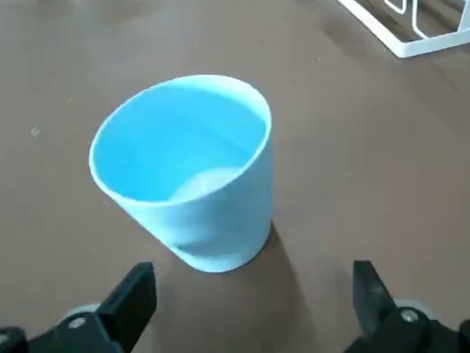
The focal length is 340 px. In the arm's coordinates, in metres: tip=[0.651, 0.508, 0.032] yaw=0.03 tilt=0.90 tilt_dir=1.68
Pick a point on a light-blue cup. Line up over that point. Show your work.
Light-blue cup: at (181, 156)
Where the gripper would land: (264, 287)
Offset right in the image ≈ -0.044 m
Offset up in the image ≈ 0.060 m
Image right, in the arm's axes = (cos(yaw), sin(yaw)) = (cos(0.03), sin(0.03)) = (1.000, 0.030)
Image up, in the arm's axes = (-sin(yaw), cos(yaw)) = (-0.030, 1.000)
Move = offset right × image right + offset up × image up = -0.044 × (1.000, 0.030) + 0.060 × (-0.030, 1.000) = (-0.046, 0.059) m
Target = tip + move = (0.651, 0.508) + (-0.046, 0.059) = (0.605, 0.567) m
Distance to move = √((-0.046)² + 0.059²) = 0.075 m
Already lined up (within 0.02 m)? 0.075 ≥ 0.02, so no
